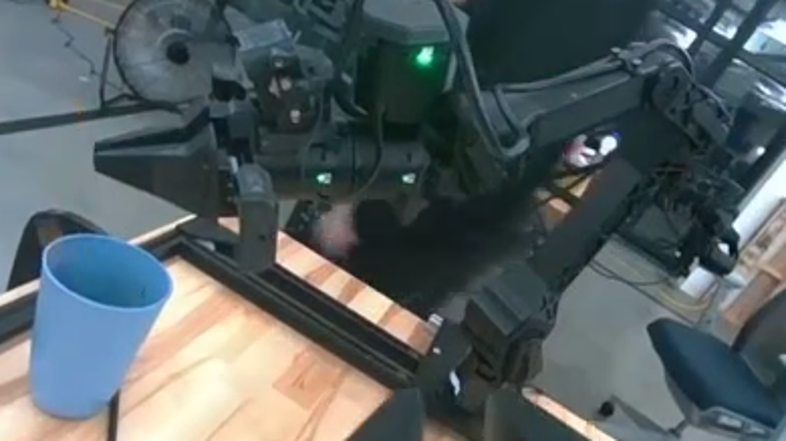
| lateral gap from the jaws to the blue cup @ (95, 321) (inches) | 8 left |
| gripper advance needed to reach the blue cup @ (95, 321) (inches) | 12 |
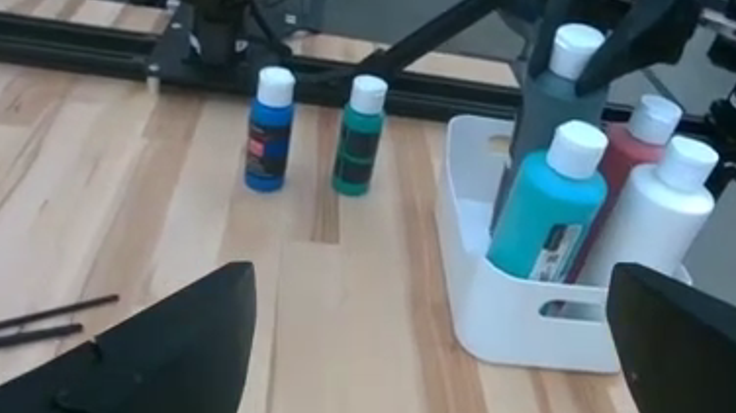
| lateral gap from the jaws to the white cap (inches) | 4 right |
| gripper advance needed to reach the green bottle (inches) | 16 |
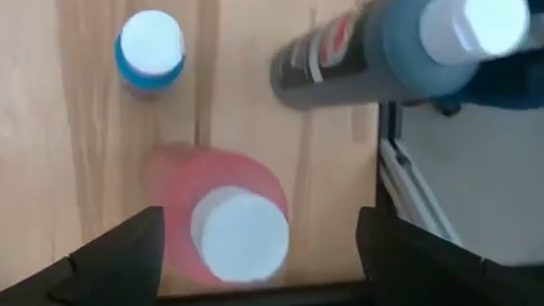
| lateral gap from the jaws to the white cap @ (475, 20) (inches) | 3 right |
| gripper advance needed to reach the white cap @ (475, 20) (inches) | 2 |
